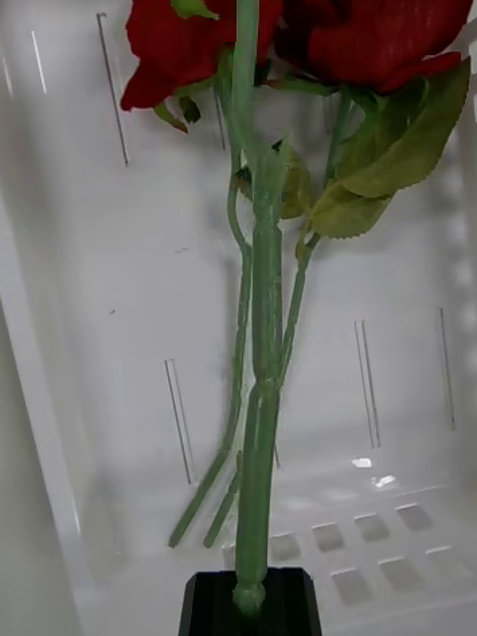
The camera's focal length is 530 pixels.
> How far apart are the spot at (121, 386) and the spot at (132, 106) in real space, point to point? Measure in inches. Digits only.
5.5
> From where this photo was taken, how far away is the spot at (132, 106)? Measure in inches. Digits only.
9.5
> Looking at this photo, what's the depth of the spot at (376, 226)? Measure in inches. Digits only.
11.4
